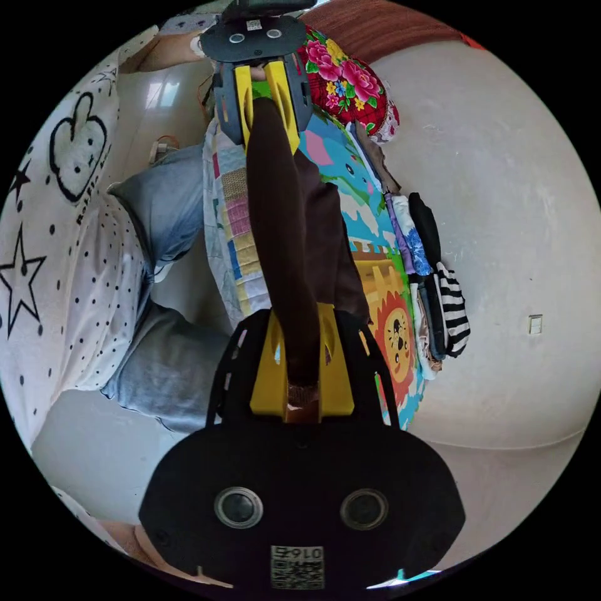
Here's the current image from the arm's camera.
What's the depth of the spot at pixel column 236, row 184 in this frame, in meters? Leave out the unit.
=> 0.385
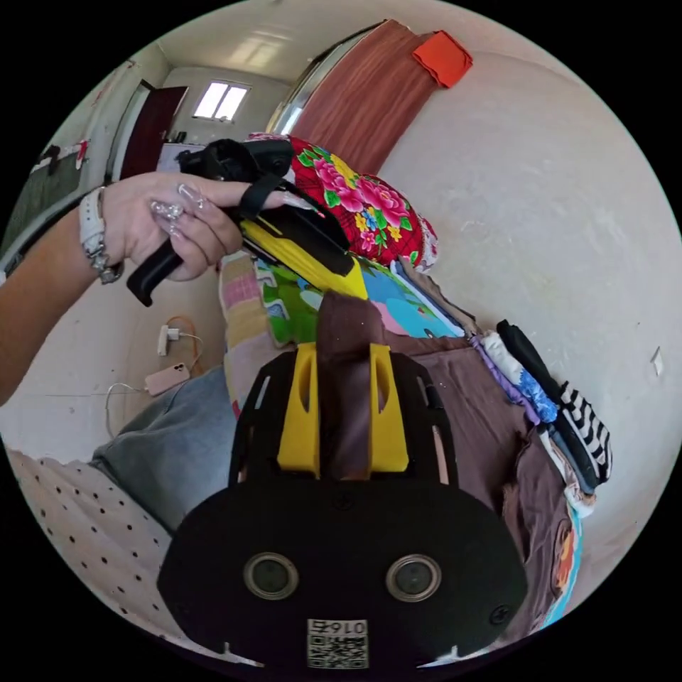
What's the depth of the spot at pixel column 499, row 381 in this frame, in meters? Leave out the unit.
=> 0.715
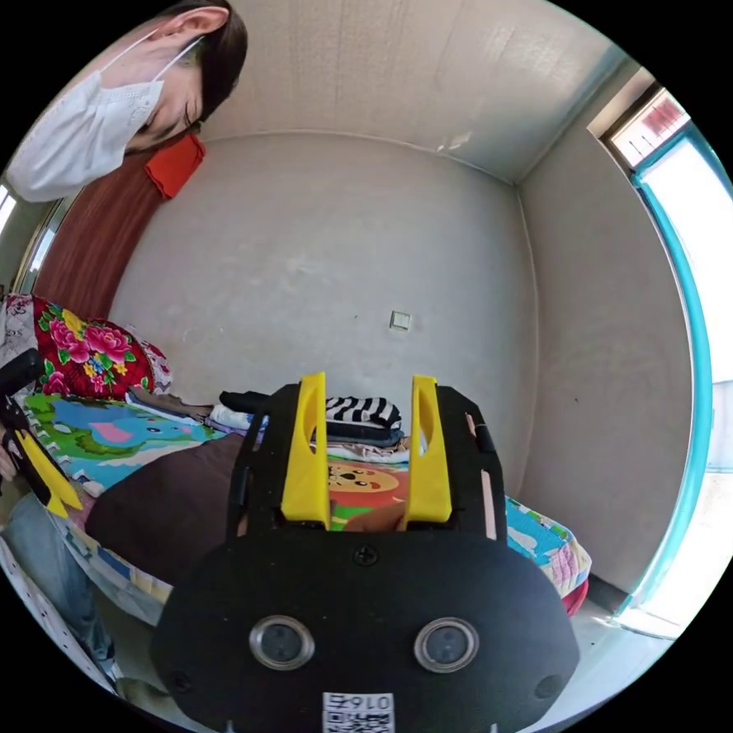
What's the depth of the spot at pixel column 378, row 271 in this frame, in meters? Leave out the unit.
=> 1.760
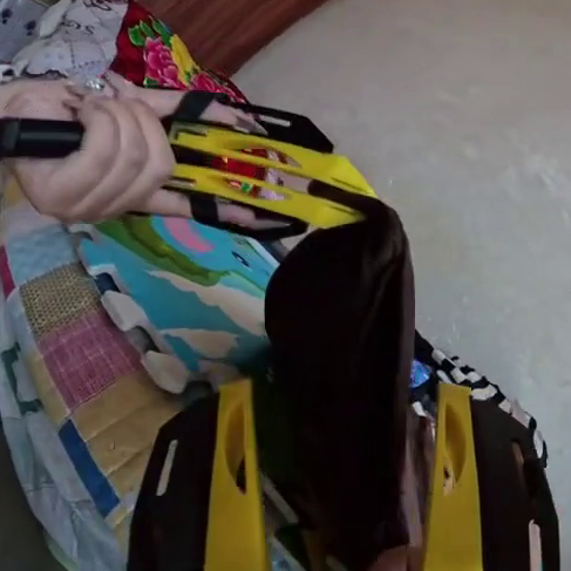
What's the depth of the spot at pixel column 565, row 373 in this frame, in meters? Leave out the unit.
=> 1.102
